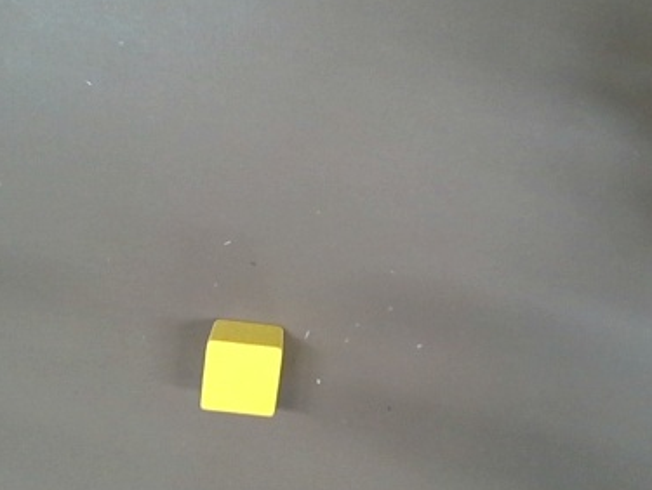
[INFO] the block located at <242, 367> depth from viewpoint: 43.8 centimetres
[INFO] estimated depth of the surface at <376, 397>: 49.5 centimetres
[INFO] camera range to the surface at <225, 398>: 44.1 centimetres
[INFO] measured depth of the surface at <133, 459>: 50.1 centimetres
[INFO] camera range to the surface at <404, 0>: 44.5 centimetres
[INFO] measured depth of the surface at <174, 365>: 48.8 centimetres
